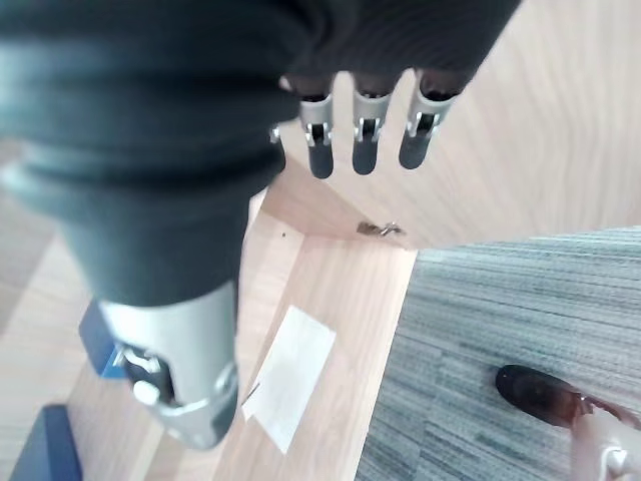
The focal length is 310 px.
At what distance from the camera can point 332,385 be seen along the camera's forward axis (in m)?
0.558

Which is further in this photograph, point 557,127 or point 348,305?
point 348,305

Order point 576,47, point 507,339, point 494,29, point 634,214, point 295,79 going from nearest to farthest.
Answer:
1. point 494,29
2. point 295,79
3. point 576,47
4. point 634,214
5. point 507,339

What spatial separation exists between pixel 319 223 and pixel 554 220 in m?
0.357

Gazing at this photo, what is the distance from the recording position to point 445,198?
0.420m

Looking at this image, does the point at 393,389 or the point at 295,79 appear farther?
the point at 393,389

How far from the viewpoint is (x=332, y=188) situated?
1.448ft

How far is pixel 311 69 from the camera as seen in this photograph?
2.92 inches

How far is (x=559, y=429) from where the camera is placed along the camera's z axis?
0.444 meters

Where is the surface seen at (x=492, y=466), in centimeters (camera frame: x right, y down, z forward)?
(28.1, 31.7, 47.6)

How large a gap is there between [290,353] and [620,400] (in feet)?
1.609

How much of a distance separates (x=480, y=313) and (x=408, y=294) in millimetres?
129

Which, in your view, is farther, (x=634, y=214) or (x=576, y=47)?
(x=634, y=214)

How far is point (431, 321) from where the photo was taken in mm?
592

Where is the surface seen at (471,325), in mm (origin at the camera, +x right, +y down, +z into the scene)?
(291, 122, 557)

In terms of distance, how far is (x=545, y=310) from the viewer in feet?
1.659

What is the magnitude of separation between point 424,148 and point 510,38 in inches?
4.66

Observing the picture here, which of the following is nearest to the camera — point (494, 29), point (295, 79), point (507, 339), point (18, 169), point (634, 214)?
point (18, 169)

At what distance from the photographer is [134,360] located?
8.0 centimetres

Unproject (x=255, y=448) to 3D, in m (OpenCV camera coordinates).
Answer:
(-0.092, 0.357, 0.588)

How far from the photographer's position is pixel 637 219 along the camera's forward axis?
0.399 meters

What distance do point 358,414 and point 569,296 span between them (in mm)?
392

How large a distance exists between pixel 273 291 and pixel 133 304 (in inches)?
24.50
